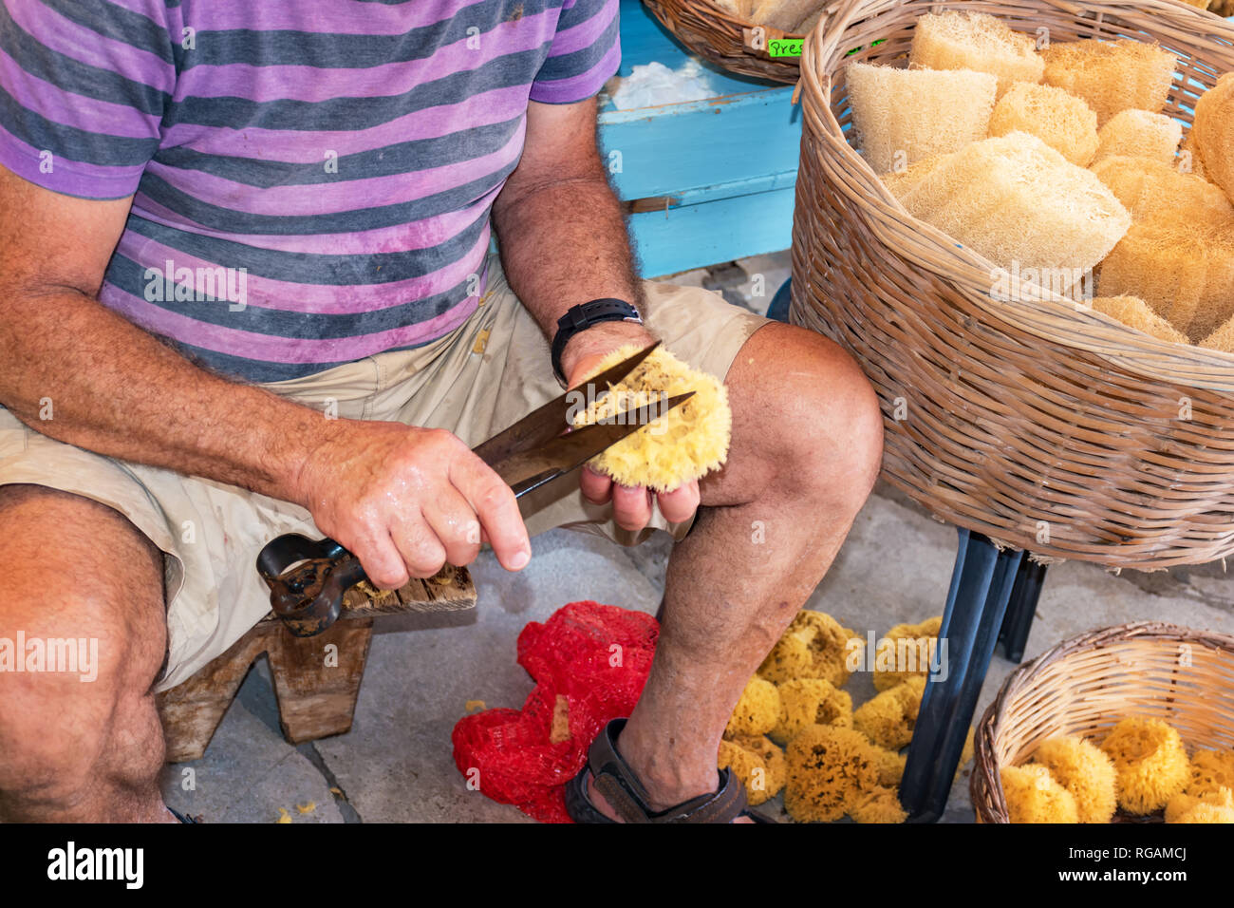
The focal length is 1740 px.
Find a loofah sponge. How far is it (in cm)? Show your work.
Location: (1020, 204)
Opposite edges: (917, 181), (1124, 231)
Apparent span = √((1124 − 917)² + (231 − 181)²) = 213 px
Real span ≈ 16.3 cm
Distance from the camera = focal length × real span ÷ apparent span = 1740 × 16.3 ÷ 213 = 133.2 cm
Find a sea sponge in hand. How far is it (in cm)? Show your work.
Location: (669, 432)
Opposite edges: (606, 357), (706, 473)
Apparent span = √((706 − 606)² + (473 − 357)²) = 153 px
Real span ≈ 11.0 cm
Distance from the camera = focal length × real span ÷ apparent span = 1740 × 11.0 ÷ 153 = 125.1 cm
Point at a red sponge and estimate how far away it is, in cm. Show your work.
Location: (588, 690)
Opposite edges: (492, 797), (629, 612)
Apparent span = √((629 − 492)² + (797 − 612)²) = 230 px
Real span ≈ 21.0 cm
Distance from the camera = focal length × real span ÷ apparent span = 1740 × 21.0 ÷ 230 = 158.9 cm
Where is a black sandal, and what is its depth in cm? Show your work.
Location: (637, 793)
Opposite edges: (566, 784), (773, 821)
Apparent span = √((773 − 566)² + (821 − 784)²) = 210 px
Real span ≈ 17.9 cm
Distance from the camera = focal length × real span ÷ apparent span = 1740 × 17.9 ÷ 210 = 148.3 cm
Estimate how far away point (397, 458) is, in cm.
118.3
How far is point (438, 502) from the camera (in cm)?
117.7
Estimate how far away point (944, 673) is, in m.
1.466
